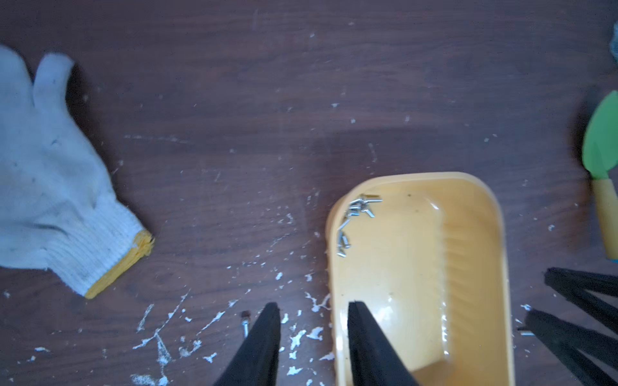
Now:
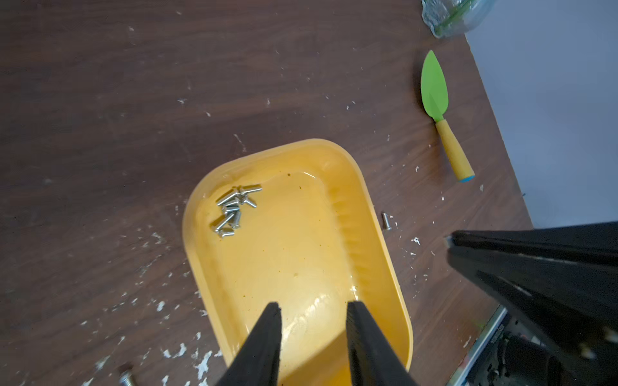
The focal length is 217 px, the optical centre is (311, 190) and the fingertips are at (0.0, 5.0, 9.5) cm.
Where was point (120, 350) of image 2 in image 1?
[245, 299]
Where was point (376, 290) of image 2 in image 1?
[473, 344]
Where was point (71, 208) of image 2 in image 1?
[241, 175]
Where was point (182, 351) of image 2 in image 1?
[285, 320]
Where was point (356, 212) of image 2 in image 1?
[475, 255]
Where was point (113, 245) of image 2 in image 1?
[260, 214]
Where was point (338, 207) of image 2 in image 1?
[452, 244]
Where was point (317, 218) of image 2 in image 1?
[424, 247]
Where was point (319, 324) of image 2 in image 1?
[401, 350]
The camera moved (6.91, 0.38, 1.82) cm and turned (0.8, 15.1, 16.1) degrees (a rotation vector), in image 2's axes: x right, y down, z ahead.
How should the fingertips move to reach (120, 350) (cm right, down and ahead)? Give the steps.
Match in image 1: (245, 299)
Lens distortion: small
With the camera's turn undone = (245, 299) rotated by (-0.8, -15.1, -16.1) degrees = (215, 339)
Shift in x = 215 - 120 = 95 px
Pixels from centre = 215 - 311 = -96 px
Depth = (focal length × move right - pixels from centre × move ahead) / shift = (217 × 6.91 - (-96) × 1.82) / 95 = (1499.47 - (-174.72)) / 95 = 1674.19 / 95 = 17.6 cm
Right of the camera ≈ -15.5 cm
Down from the camera ≈ 12.2 cm
Offset = (right, down, depth) - fingertips = (-15.5, 12.2, 17.6) - (0.0, 5.0, 9.5) = (-15.5, 7.2, 8.1) cm
Between the fingers? no
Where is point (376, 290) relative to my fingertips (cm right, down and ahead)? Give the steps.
Match in image 1: (473, 344)
Lens distortion: small
With the camera's turn undone = (473, 344) rotated by (-0.8, -15.1, -16.1) degrees = (428, 288)
Shift in x = 428 - 376 = 52 px
Pixels from centre = 428 - 311 = 117 px
Depth = (focal length × move right - pixels from centre × move ahead) / shift = (217 × 6.91 - 117 × 1.82) / 52 = (1499.47 - 212.94) / 52 = 1286.53 / 52 = 24.7 cm
Right of the camera ≈ 7.4 cm
Down from the camera ≈ 10.7 cm
Offset = (right, down, depth) - fingertips = (7.4, 10.7, 24.7) - (0.0, 5.0, 9.5) = (7.4, 5.7, 15.2) cm
Between the fingers? no
